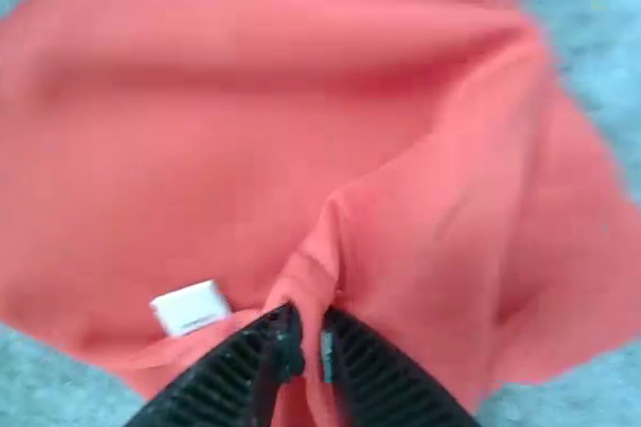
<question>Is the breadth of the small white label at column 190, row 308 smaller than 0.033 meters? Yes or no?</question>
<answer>yes</answer>
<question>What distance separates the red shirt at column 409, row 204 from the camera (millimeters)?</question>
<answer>around 148 millimeters</answer>
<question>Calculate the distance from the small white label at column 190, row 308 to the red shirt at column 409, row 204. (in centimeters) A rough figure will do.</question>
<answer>around 7 centimeters</answer>
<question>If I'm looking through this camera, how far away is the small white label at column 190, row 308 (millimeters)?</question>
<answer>around 157 millimeters</answer>
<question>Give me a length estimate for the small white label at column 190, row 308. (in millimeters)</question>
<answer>around 22 millimeters</answer>
